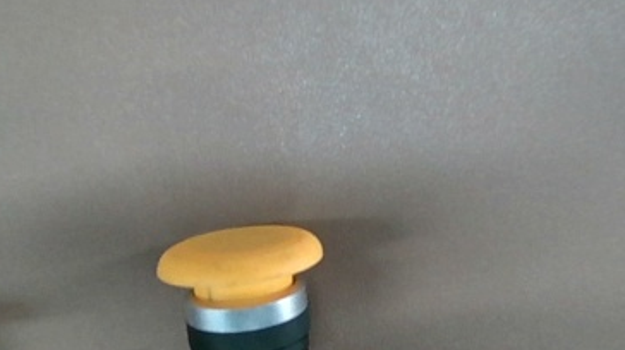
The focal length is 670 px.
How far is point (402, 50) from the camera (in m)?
0.179
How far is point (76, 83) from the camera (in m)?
0.177
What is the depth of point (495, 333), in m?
0.183
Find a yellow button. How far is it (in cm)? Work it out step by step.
Pixel: (237, 266)
Opposite edges: (159, 275), (319, 259)
Size in pixels = √((319 − 159)² + (275 − 259)²) = 161 px
Real size ≈ 3.9 cm
Depth = focal length × real size / size in pixels = 670 × 3.9 / 161 = 16.2 cm
